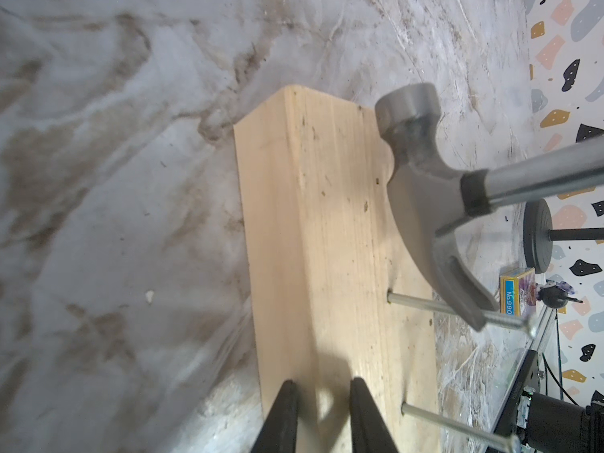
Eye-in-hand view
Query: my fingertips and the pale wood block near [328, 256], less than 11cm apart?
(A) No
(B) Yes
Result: B
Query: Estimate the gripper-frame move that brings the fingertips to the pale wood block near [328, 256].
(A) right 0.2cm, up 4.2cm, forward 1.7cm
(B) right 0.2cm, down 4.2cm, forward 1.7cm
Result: A
